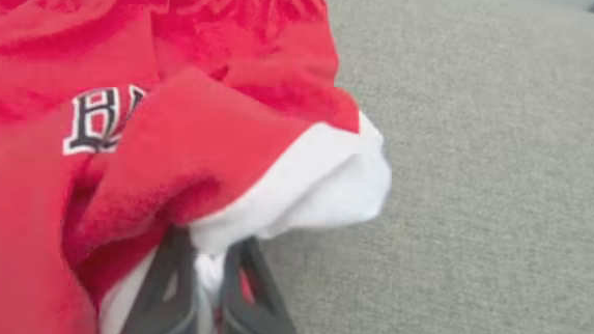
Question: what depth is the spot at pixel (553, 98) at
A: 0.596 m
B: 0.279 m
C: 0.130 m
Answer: B

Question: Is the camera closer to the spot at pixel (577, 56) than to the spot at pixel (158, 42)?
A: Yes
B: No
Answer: B

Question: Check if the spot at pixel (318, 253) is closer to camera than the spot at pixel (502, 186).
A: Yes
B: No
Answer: A

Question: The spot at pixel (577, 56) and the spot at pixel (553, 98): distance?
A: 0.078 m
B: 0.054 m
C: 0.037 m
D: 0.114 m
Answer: B

